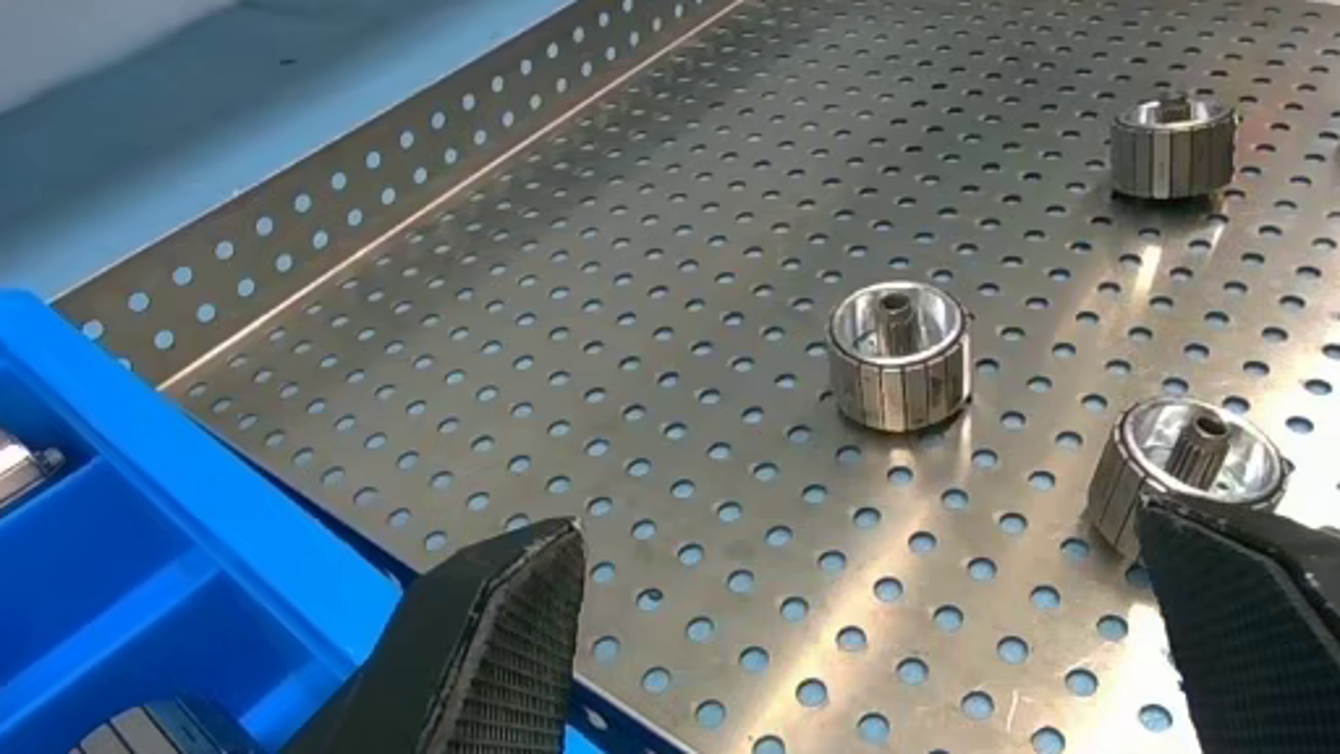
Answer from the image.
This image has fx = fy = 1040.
For a 60 millimetres opening, is the metal roller at (899, 333) narrow enough? True or false?

true

I want to know how far the metal roller at (899, 333) is from the camera. Report lengths in mm.

about 279 millimetres

